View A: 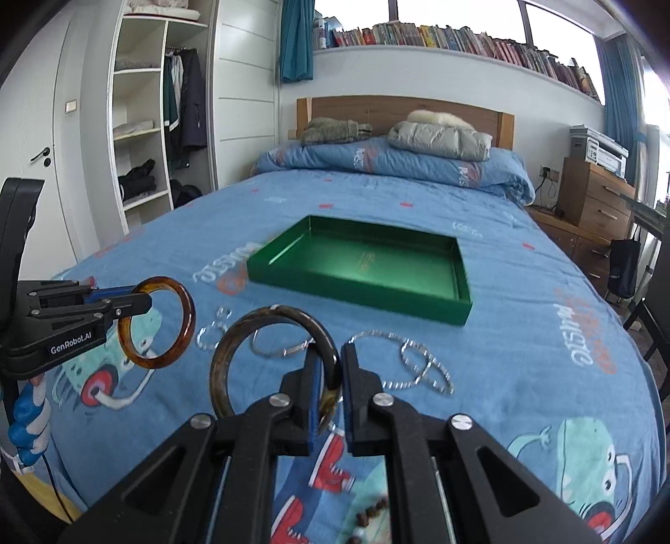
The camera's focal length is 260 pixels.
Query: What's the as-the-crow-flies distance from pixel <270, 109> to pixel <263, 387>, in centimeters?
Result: Close to 211.6 centimetres.
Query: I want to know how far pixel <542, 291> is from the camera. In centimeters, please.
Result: Maybe 34.0 centimetres.
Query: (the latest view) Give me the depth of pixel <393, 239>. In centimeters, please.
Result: 48.2 centimetres or so.
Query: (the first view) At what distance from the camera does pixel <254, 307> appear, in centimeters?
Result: I'd say 31.5 centimetres.
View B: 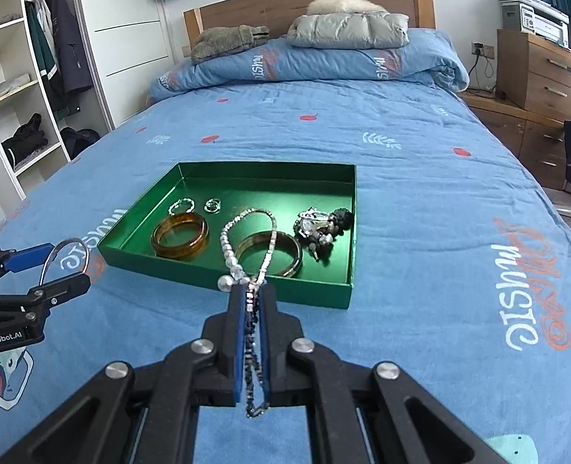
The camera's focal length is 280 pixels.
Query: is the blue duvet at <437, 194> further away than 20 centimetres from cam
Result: Yes.
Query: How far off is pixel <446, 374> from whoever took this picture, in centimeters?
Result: Around 18.0 centimetres.
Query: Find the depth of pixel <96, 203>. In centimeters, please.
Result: It's 45.1 centimetres away.
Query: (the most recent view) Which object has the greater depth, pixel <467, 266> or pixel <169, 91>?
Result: Probably pixel <169, 91>.
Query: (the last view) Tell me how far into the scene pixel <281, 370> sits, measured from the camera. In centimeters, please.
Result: Roughly 6.7 centimetres from the viewpoint.
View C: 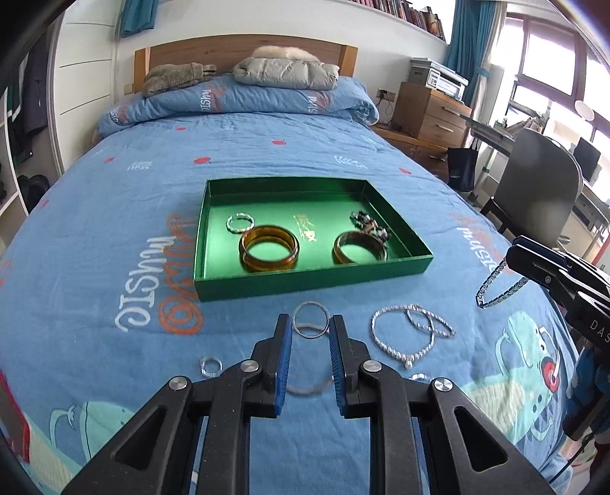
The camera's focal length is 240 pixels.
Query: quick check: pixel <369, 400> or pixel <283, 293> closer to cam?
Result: The nearer one is pixel <369, 400>.
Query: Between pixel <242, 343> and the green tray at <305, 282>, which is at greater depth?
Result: The green tray at <305, 282> is the farther one.
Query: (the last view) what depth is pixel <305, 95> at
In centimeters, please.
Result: Somewhere near 99.4 centimetres.
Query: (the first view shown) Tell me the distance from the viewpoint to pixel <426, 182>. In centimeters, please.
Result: 113.8 centimetres from the camera.
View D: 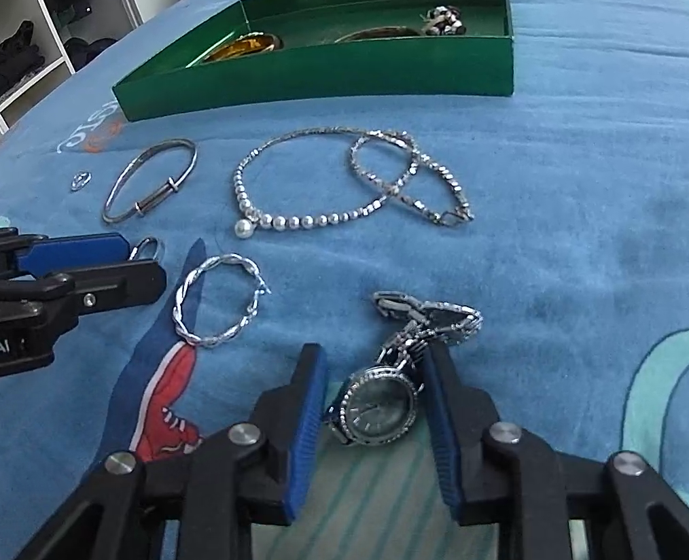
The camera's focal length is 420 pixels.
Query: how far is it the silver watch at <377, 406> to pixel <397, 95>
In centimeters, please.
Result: It's about 17.7 centimetres.
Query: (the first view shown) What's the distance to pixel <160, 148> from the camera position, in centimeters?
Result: That's 105.7 centimetres.
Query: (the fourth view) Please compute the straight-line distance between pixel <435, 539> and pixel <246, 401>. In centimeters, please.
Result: It's about 6.9 centimetres.
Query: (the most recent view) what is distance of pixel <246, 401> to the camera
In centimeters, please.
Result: Roughly 12.5 centimetres.
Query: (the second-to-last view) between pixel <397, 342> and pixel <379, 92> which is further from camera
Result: Pixel <379, 92>.
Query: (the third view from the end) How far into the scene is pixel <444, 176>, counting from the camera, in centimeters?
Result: Depth: 40.9 centimetres.
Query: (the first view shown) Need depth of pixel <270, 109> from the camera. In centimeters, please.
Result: That's 167.4 centimetres.
